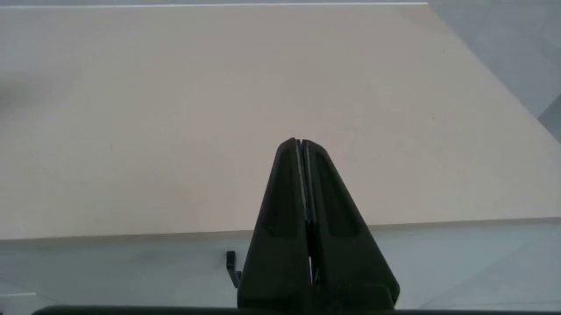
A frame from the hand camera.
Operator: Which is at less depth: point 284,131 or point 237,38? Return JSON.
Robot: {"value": "point 284,131"}
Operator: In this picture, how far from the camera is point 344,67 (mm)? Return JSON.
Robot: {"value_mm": 499}
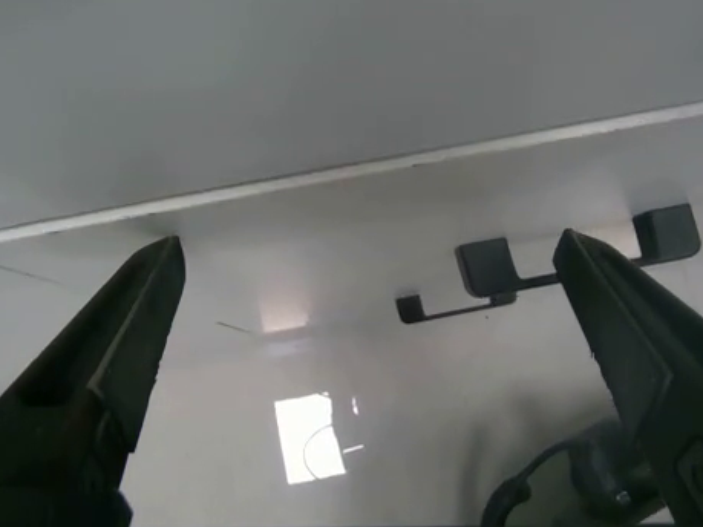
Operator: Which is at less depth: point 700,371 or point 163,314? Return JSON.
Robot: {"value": "point 700,371"}
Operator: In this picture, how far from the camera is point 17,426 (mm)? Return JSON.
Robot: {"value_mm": 72}
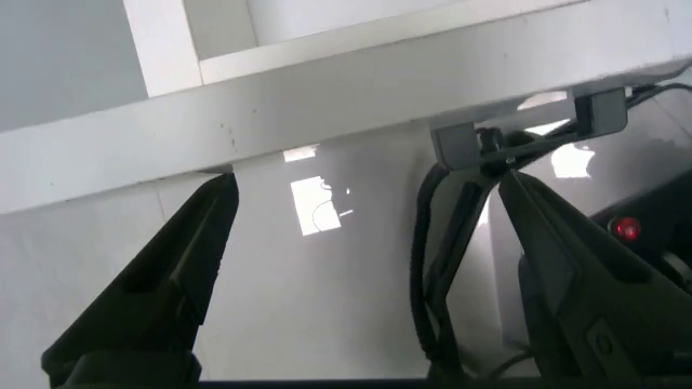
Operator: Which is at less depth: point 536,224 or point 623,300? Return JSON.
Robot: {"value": "point 623,300"}
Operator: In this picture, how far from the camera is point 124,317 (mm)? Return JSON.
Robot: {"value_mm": 74}
